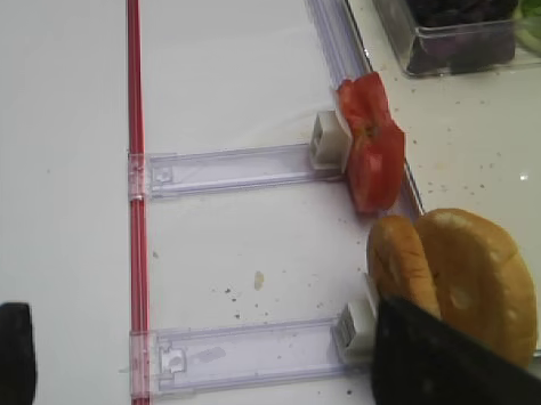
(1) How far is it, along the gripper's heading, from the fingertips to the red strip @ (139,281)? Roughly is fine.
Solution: 22 centimeters along the approach axis.
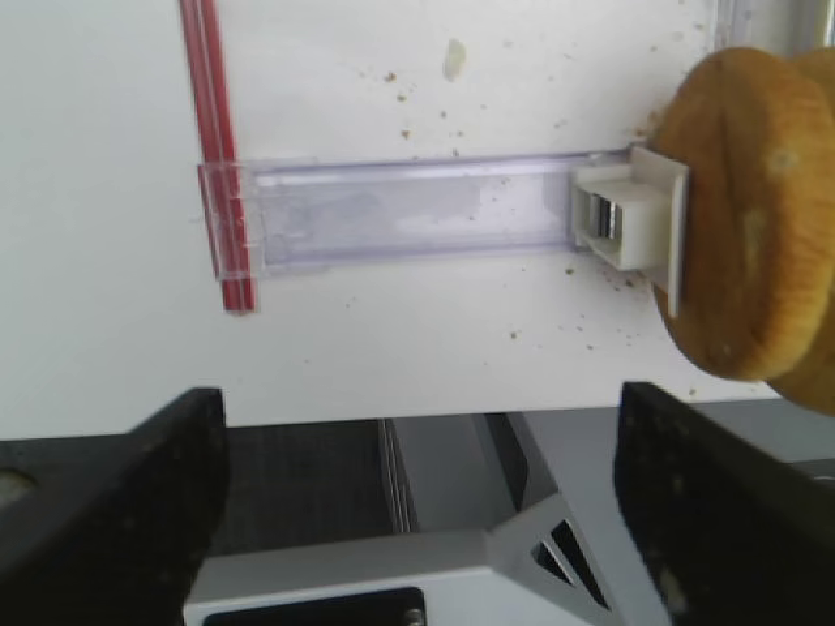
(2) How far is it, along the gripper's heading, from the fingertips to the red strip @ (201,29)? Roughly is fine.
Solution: 11 centimeters along the approach axis.
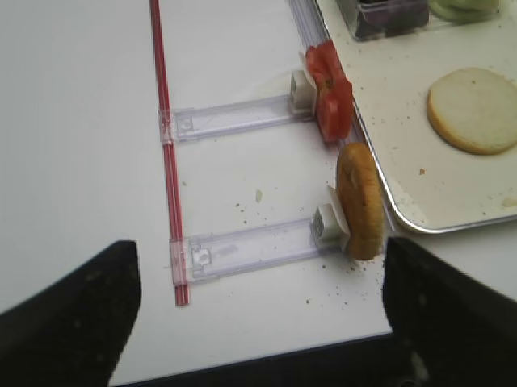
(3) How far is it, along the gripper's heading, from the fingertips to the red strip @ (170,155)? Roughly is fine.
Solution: 26 centimeters along the approach axis.
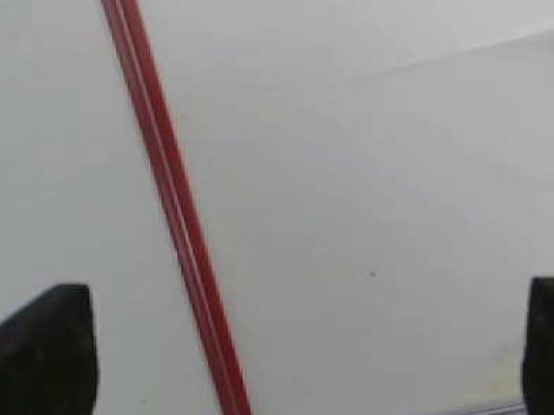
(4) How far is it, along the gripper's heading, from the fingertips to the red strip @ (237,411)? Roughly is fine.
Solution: 10 centimeters along the approach axis.
